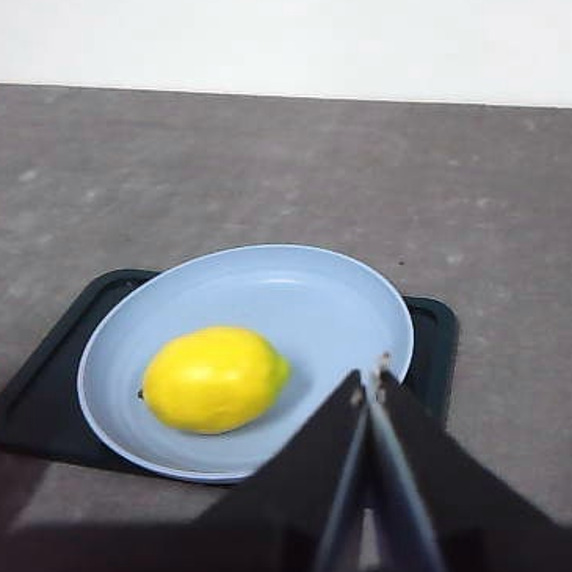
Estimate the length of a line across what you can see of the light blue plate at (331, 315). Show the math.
Actual size ≈ 19.8 cm
Endpoints: (102, 439), (371, 268)
Size in the image = √((371 - 102)² + (439 - 268)²) = 319 px
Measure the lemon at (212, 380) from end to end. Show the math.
Actual size ≈ 6.9 cm
Endpoints: (168, 425), (259, 333)
Size in the image = √((259 - 168)² + (425 - 333)²) = 129 px
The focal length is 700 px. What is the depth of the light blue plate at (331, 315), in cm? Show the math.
Distance from the camera = focal length · actual size / size in the image = 700 · 19.8 / 319 = 43.4 cm
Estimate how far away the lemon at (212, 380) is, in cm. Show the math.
Distance from the camera = focal length · actual size / size in the image = 700 · 6.9 / 129 = 37.4 cm
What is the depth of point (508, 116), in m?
0.743
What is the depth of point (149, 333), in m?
0.465
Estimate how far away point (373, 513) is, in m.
0.118
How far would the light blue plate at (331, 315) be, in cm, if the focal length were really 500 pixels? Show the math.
Distance from the camera = focal length · actual size / size in the image = 500 · 19.8 / 319 = 31.0 cm
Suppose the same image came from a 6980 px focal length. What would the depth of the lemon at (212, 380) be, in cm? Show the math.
Distance from the camera = focal length · actual size / size in the image = 6980 · 6.9 / 129 = 373.3 cm
